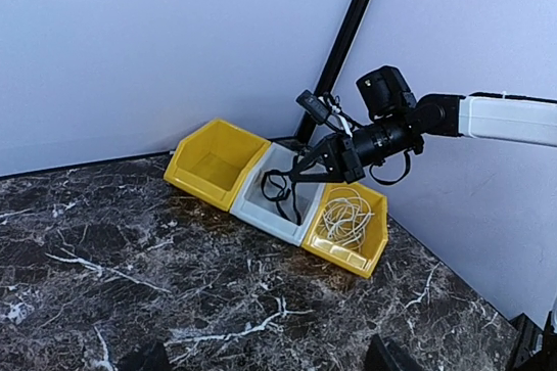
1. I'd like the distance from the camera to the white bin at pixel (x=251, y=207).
53.5 cm
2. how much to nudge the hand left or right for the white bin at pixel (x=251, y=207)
1.8 cm left
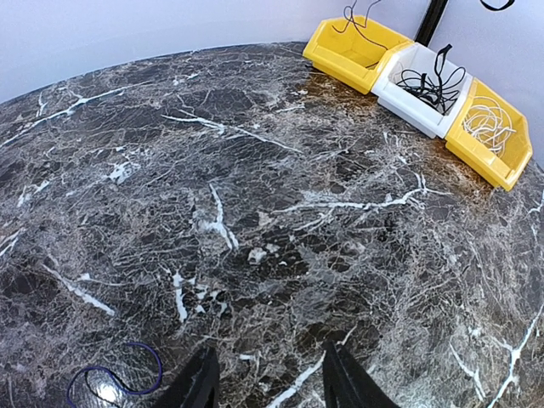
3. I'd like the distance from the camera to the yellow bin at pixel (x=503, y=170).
29.8 cm
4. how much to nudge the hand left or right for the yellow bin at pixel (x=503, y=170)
31.5 cm right
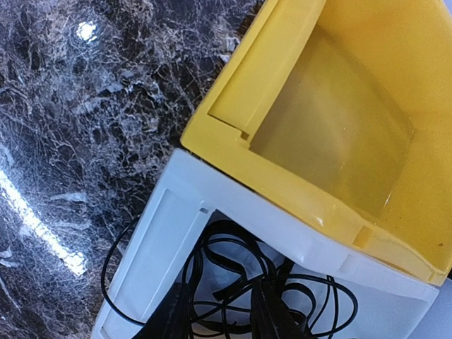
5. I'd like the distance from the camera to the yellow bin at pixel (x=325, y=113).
13.9 cm
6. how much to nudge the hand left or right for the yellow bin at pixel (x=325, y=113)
6.6 cm right
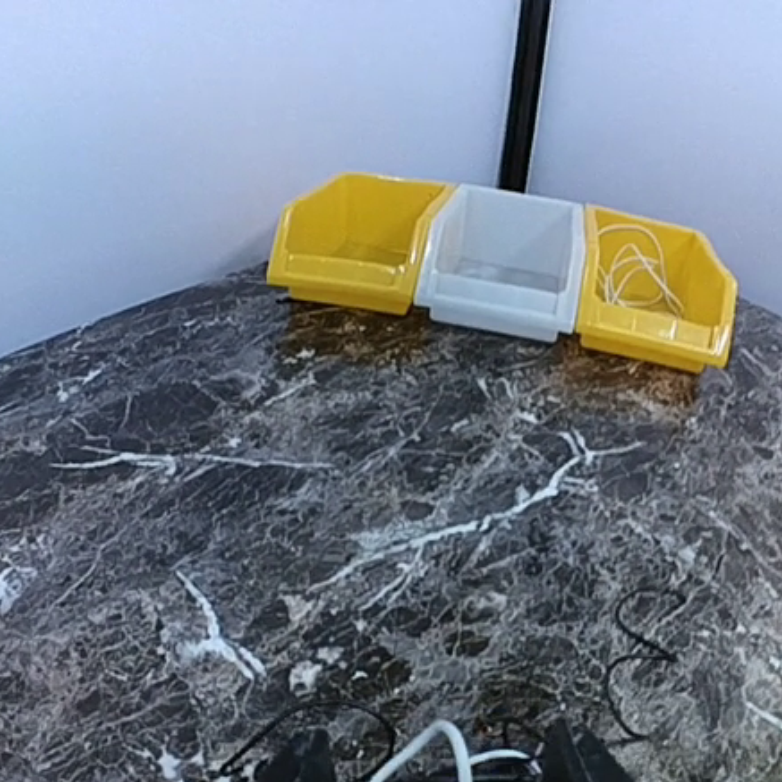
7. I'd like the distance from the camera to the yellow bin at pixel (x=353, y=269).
45.8 cm
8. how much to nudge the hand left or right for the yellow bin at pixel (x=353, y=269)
6.2 cm left
